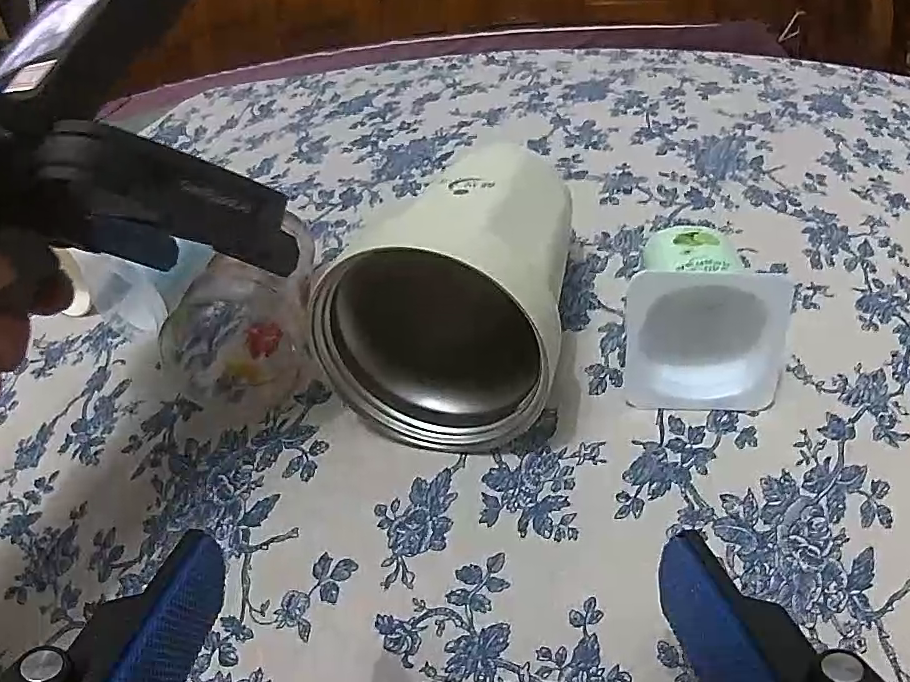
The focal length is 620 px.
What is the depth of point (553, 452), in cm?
23.6
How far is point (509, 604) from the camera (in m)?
0.19
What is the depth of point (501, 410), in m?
0.24
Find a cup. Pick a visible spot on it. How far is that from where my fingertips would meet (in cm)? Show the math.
Where the fingertips would meet: pixel (447, 545), depth ≈ 12.9 cm
Cup: pixel (436, 322), depth ≈ 23.9 cm
Ahead = object depth - fingertip depth = 23.9 - 12.9 = 11.0 cm
Right of the fingertips ≈ -0.3 cm
Down from the fingertips ≈ -5.7 cm
Total distance = √(ahead² + right² + down²) = √(11.0² + (-0.3)² + (-5.7)²) = 12.4 cm
